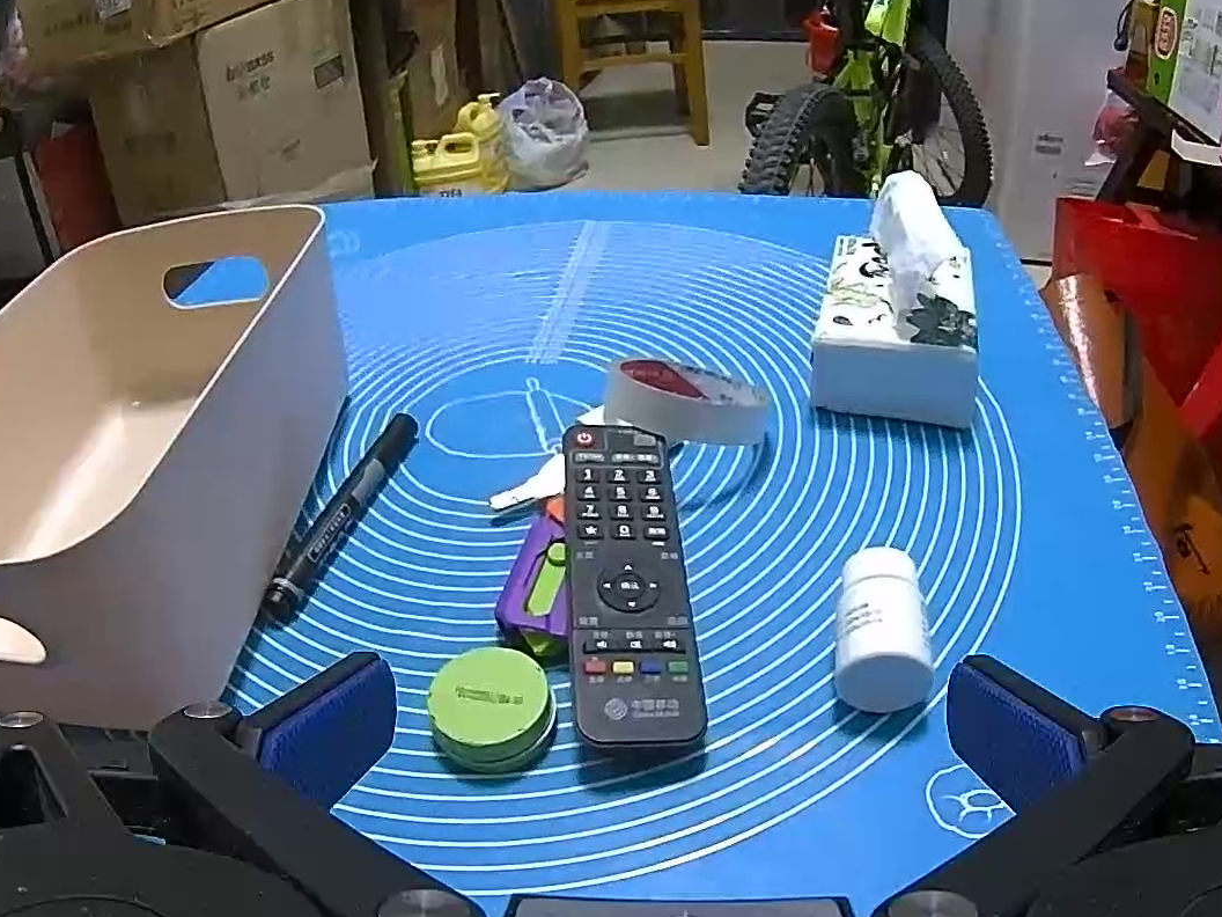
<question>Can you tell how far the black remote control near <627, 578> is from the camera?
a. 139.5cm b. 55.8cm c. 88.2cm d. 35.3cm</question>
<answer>d</answer>
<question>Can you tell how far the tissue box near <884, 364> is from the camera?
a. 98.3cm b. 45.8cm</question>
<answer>b</answer>
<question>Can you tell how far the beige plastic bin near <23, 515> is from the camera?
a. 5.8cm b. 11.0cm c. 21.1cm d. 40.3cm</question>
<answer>d</answer>
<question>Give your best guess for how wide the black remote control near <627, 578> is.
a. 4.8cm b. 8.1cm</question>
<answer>a</answer>
